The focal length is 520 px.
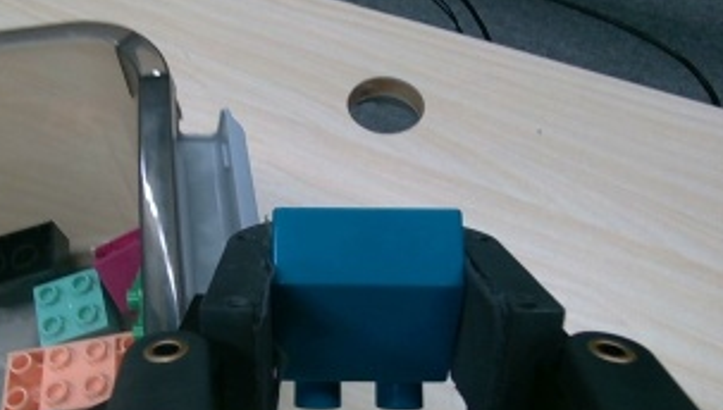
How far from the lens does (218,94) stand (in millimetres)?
340

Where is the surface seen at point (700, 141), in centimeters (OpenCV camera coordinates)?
(20.7, -3.8, 34.0)

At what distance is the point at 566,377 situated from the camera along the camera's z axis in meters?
0.069

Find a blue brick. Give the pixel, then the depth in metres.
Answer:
[366,299], 0.085 metres

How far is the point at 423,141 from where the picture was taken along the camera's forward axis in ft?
1.075

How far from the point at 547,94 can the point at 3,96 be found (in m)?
0.308

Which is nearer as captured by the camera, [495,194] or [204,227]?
[204,227]

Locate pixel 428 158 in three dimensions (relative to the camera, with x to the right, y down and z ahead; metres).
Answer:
(0.039, -0.028, 0.320)

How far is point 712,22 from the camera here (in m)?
1.397

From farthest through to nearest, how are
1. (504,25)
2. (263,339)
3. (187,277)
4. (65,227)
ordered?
(504,25), (65,227), (187,277), (263,339)

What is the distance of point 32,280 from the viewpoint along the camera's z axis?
23.6 cm

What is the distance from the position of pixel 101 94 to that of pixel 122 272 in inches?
3.34

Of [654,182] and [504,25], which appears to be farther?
[504,25]

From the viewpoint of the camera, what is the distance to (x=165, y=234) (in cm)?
14.0

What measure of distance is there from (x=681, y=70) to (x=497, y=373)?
1.466m

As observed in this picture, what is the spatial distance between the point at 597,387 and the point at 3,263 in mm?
270

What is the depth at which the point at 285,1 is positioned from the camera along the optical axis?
0.395 meters

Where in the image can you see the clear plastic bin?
(156, 148)

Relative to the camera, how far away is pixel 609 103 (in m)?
0.353
